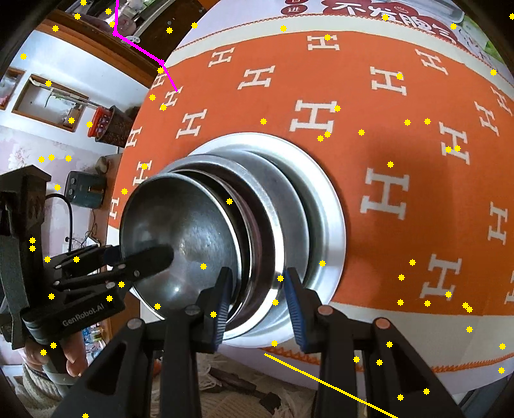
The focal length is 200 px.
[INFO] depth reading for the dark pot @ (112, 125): 33.1 inches
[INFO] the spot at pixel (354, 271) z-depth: 6.3 inches
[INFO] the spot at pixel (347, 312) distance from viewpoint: 6.2 inches
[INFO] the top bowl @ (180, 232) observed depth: 6.0 inches
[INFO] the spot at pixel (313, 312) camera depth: 3.1 inches
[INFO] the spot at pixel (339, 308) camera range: 6.3 inches
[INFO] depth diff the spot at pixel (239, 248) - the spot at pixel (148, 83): -28.9 inches
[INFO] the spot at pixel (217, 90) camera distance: 9.5 inches
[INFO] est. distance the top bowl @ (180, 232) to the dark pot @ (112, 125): 48.1 inches
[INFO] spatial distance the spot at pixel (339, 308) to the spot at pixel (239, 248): 4.8 inches
